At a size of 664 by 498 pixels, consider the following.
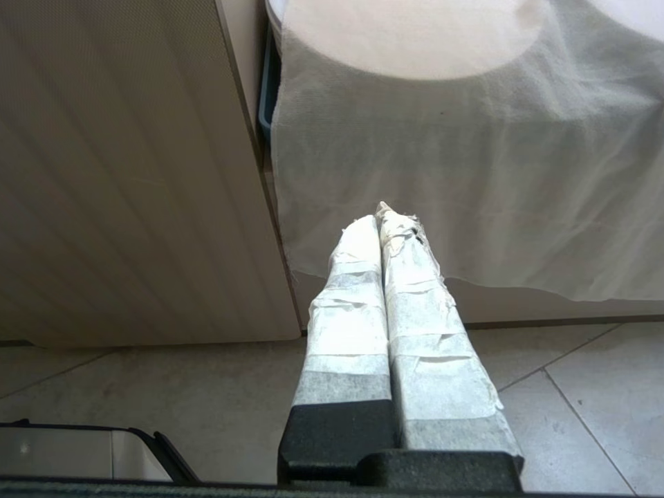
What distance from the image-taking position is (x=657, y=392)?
2.220 feet

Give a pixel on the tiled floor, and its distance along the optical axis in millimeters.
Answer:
(589, 402), 673 millimeters

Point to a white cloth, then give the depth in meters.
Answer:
(520, 173), 0.392 meters

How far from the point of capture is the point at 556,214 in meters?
0.442

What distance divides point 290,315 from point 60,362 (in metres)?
0.424

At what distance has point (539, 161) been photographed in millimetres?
382

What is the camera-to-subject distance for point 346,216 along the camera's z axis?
0.433m

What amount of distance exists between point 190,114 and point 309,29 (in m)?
0.119

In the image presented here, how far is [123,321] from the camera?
627 mm

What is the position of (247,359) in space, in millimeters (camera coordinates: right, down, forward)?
(-137, 180, 736)

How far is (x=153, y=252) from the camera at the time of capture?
47.2 centimetres

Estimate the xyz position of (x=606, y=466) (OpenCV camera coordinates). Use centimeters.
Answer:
(39.4, 31.2, 62.5)

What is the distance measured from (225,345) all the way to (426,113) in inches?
21.41

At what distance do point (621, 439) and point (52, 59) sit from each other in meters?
0.806

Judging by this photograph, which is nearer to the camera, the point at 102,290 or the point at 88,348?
the point at 102,290

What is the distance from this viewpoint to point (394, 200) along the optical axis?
0.420 meters

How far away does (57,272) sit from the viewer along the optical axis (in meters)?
0.504

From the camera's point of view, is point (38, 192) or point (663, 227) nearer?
point (38, 192)
